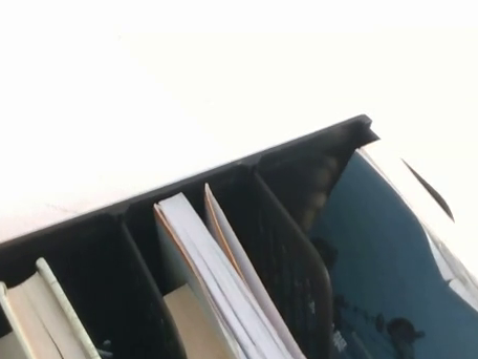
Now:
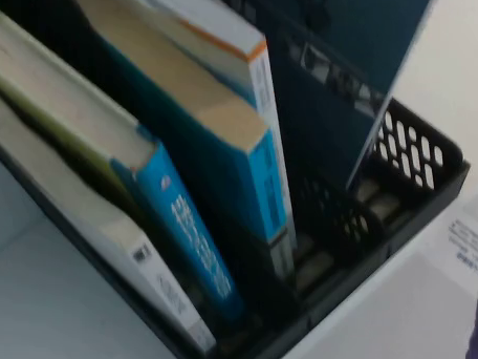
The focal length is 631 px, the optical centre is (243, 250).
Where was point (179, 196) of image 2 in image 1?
out of view
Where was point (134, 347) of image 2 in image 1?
out of view
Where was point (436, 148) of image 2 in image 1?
out of view
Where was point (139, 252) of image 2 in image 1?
out of view
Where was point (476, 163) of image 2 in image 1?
out of view
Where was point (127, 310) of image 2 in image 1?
out of view
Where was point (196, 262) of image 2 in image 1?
out of view
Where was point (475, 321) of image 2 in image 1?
out of view
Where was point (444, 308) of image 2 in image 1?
out of view
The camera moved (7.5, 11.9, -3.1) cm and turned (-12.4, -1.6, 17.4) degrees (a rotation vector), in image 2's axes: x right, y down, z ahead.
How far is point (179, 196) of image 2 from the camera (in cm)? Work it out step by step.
Match in image 1: out of view, so can't triangulate
Depth by eye ≈ 30.4 cm
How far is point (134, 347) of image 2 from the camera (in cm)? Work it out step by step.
Match in image 1: out of view, so can't triangulate
Depth by eye ≈ 54.5 cm
